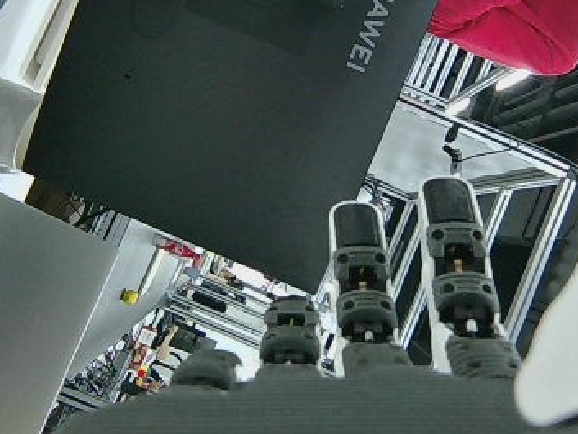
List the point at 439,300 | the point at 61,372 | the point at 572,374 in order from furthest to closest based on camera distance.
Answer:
the point at 61,372
the point at 439,300
the point at 572,374

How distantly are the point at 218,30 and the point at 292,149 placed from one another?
0.128m

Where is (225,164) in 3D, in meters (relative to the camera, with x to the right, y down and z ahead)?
(-0.059, -0.048, 0.699)

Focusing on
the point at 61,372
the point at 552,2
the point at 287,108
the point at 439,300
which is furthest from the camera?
the point at 552,2

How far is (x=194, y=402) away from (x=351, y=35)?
1.971 ft

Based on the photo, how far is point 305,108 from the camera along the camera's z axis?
68.4 cm

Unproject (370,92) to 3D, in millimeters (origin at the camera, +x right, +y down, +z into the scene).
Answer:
(74, -112, 677)

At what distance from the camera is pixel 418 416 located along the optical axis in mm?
100

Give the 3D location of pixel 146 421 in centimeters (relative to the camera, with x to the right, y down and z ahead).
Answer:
(-1.9, 2.7, 10.1)

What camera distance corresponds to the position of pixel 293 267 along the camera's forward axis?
27.91 inches

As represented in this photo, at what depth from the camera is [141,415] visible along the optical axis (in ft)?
0.338

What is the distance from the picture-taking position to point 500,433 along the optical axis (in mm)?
96

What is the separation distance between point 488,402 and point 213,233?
0.613m

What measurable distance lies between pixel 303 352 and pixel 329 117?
500mm

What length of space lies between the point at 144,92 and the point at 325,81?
16.7 cm

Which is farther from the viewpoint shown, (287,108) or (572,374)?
(287,108)

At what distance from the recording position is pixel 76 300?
0.781 m

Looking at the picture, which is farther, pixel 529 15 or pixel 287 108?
pixel 529 15

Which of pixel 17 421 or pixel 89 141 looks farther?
pixel 17 421

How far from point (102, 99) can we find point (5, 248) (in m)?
0.212

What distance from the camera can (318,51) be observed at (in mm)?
676

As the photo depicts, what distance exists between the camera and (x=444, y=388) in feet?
0.357

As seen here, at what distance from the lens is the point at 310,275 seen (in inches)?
27.90
